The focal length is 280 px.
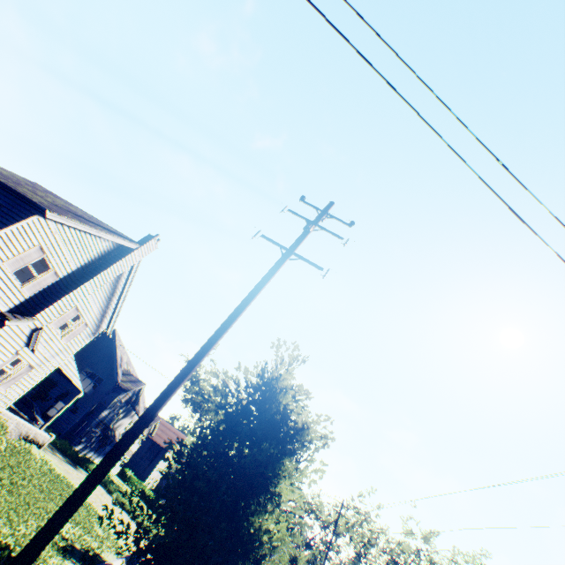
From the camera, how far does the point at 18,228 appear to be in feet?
40.4

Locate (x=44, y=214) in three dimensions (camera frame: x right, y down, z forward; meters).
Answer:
(-10.76, -3.06, 12.78)

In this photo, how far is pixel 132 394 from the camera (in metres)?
34.3

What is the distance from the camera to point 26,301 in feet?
46.8

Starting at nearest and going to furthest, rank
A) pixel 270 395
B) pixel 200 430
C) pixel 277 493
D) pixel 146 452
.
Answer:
pixel 277 493
pixel 200 430
pixel 270 395
pixel 146 452

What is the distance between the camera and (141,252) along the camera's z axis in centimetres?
1908

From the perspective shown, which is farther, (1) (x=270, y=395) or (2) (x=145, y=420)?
(1) (x=270, y=395)

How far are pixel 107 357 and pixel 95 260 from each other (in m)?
21.9

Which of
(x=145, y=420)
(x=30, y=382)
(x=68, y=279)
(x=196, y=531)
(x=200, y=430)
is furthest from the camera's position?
(x=30, y=382)

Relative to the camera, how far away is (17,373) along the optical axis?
1583cm

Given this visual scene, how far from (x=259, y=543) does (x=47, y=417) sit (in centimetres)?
3416

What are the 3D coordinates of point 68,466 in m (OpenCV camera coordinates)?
(-16.79, 14.44, 22.16)

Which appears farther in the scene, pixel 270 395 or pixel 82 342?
pixel 82 342

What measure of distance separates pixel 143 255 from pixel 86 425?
2220cm

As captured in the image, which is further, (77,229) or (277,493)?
(77,229)

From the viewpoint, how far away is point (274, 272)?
7156mm

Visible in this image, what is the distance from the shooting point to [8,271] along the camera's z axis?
505 inches

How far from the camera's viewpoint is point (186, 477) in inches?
206

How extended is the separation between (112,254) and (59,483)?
572 inches

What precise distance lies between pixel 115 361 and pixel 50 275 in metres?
21.9

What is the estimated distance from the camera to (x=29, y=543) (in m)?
3.42

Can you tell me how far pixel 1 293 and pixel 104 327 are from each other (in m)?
7.83

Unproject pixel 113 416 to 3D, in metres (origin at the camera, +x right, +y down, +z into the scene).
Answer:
(-19.62, 15.52, 32.78)
